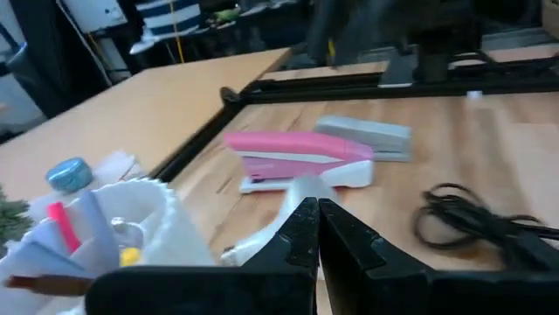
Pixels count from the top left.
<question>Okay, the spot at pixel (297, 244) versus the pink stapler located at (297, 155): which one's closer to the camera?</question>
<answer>The spot at pixel (297, 244)</answer>
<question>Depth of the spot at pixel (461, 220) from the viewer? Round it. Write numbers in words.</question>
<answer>Twenty-four centimetres</answer>
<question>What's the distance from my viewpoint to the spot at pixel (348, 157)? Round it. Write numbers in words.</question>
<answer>Thirty-one centimetres</answer>
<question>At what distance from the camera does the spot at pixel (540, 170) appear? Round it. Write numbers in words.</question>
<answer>Twenty-nine centimetres</answer>
